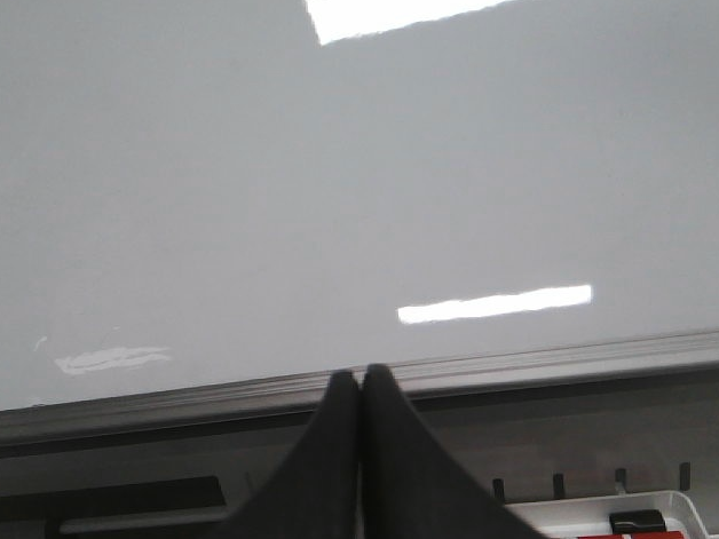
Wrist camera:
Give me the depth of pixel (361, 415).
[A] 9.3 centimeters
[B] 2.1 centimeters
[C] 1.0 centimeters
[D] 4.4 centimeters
A
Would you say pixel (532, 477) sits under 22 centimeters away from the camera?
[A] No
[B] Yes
A
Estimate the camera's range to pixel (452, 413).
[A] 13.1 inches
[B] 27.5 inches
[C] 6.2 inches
A
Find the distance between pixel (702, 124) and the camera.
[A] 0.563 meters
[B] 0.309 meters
B
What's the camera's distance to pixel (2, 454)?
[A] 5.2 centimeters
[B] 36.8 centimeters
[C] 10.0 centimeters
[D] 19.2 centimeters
B
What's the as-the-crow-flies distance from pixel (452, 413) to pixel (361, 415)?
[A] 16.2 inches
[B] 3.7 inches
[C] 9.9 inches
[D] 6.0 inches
C
